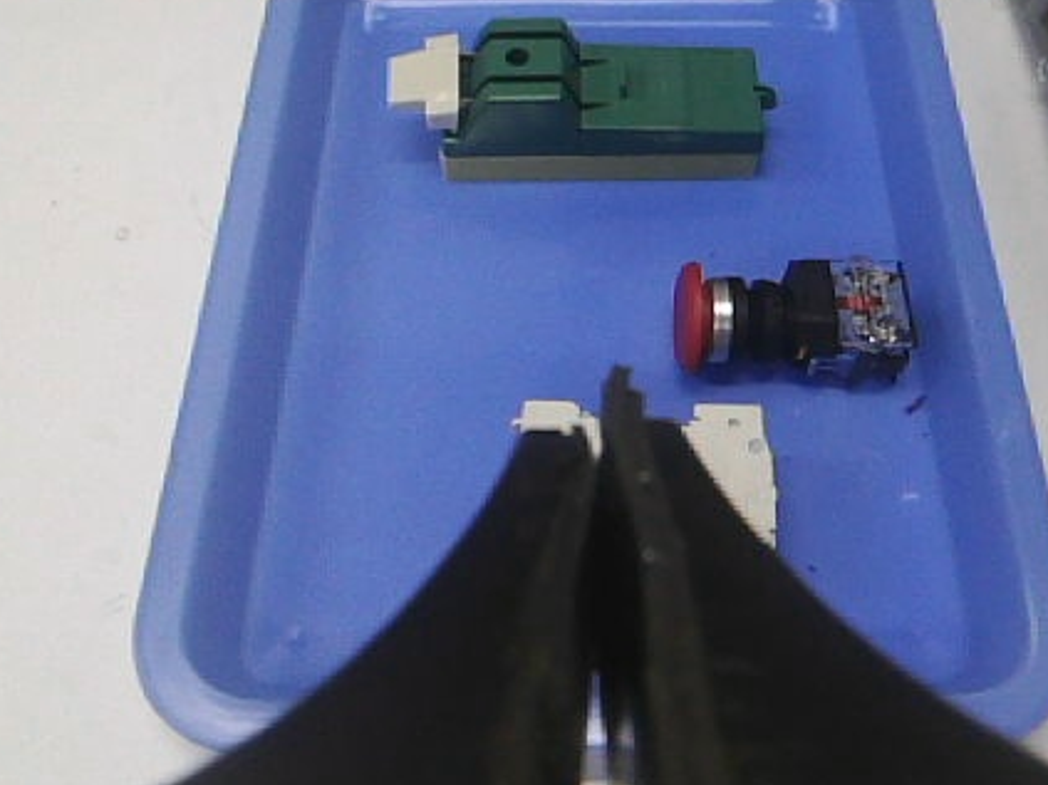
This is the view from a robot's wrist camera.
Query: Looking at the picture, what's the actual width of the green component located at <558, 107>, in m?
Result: Roughly 0.05 meters.
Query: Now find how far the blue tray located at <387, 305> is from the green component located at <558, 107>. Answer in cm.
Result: About 9 centimeters, straight-line.
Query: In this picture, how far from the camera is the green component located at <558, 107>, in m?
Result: Somewhere near 0.43 meters.
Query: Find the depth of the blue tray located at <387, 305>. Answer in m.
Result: That's 0.43 meters.
